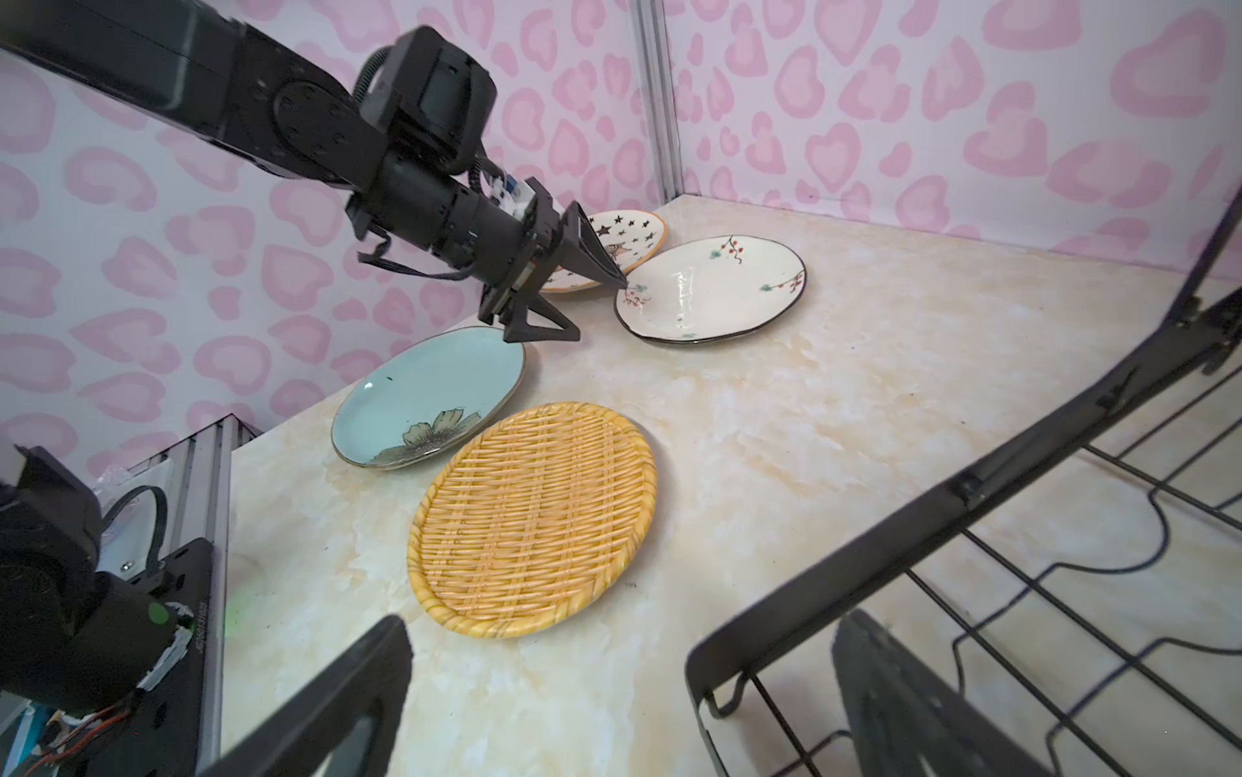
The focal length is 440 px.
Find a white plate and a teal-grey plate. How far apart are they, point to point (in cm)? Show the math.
White plate: at (713, 287), depth ≈ 49.1 cm
Teal-grey plate: at (433, 395), depth ≈ 45.4 cm
Offset across the image ≈ 32.1 cm
Depth offset = 49.1 - 45.4 = 3.7 cm
Distance = sqrt(offset across the image^2 + depth offset^2) = sqrt(32.1^2 + 3.7^2) = 32.3 cm
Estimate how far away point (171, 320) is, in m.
0.479
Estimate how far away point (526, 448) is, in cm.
35.5
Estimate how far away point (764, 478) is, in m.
0.297
